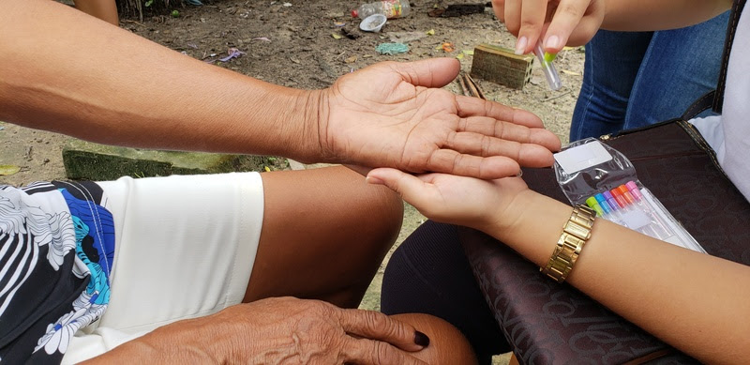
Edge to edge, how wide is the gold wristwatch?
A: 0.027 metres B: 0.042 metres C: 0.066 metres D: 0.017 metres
D: 0.017 metres
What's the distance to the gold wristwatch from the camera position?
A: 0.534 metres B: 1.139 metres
A: 0.534 metres
